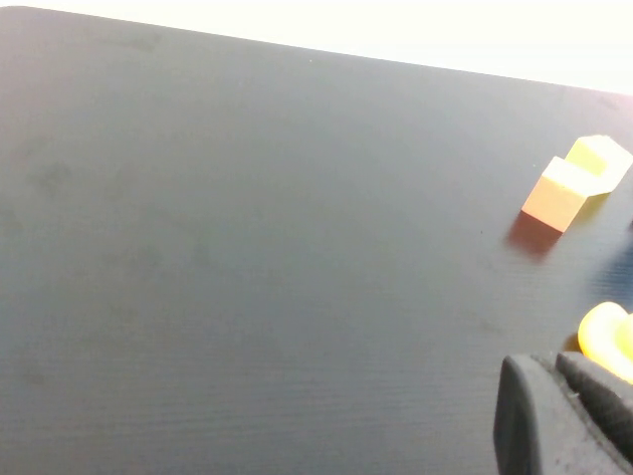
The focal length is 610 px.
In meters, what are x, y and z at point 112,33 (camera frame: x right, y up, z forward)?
(-0.188, 0.188, 0.569)

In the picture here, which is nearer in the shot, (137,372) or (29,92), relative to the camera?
(137,372)

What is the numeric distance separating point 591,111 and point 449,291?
1.293 feet

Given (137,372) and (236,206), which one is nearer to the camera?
(137,372)

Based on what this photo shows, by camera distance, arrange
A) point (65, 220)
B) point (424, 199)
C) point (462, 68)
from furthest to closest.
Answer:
1. point (462, 68)
2. point (424, 199)
3. point (65, 220)

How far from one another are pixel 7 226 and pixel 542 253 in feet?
1.158

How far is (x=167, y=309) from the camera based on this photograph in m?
0.332

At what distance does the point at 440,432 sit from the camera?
30.6 centimetres

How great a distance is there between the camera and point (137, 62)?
53.8cm

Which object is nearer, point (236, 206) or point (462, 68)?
point (236, 206)

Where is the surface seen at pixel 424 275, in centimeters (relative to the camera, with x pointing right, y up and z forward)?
(7.0, -2.5, 39.5)

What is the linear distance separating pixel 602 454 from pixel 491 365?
0.915ft

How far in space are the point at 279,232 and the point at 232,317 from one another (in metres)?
0.082

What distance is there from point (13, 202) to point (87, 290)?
89 millimetres

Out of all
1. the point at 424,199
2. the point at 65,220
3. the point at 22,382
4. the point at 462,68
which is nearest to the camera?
the point at 22,382

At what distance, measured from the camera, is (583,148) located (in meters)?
0.514

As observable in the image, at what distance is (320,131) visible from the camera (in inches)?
20.18

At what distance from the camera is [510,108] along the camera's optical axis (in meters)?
0.630

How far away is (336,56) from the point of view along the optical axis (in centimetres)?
63.6

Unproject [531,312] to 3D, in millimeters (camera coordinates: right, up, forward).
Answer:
(136, -48, 389)

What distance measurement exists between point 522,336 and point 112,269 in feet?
0.805

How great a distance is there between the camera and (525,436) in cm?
8.4

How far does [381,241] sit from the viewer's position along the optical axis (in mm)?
413
